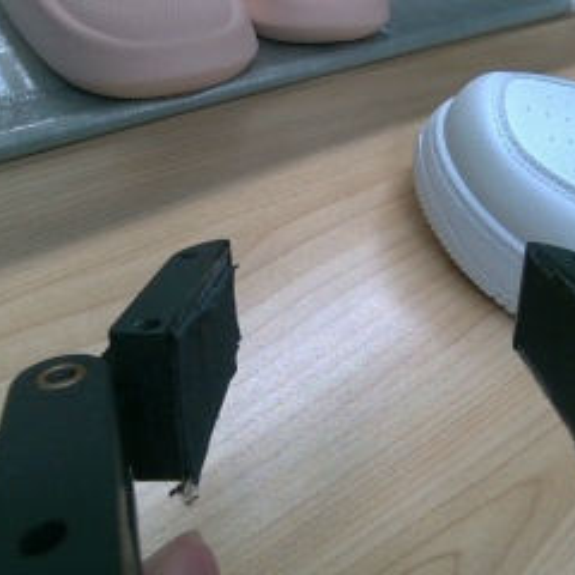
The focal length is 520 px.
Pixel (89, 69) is 0.023 m above the table.
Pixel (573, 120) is 0.059 m above the table.
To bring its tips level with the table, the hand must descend 0.071 m.
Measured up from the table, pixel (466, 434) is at 0.000 m.
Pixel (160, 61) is 0.030 m above the table.
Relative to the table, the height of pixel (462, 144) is 0.045 m.
